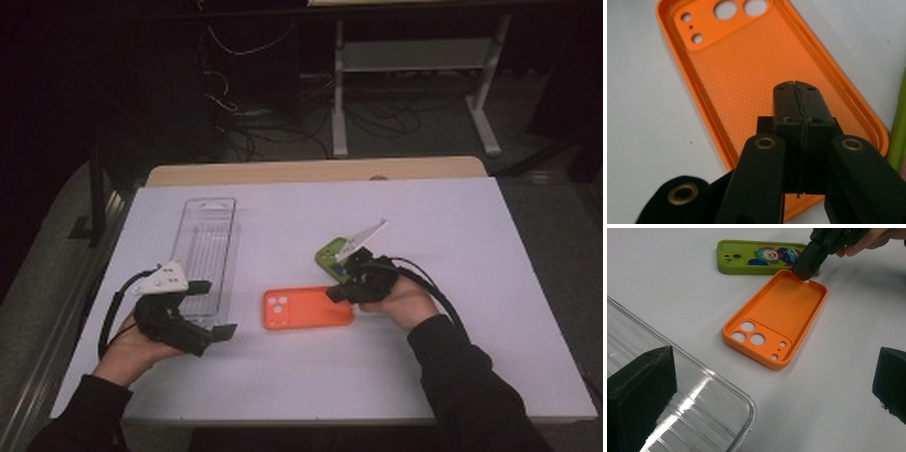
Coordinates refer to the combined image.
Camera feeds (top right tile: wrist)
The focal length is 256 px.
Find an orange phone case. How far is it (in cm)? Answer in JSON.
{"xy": [755, 60], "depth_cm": 15.4}
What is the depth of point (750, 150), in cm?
6.5
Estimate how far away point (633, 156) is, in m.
0.14
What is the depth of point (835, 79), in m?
0.14
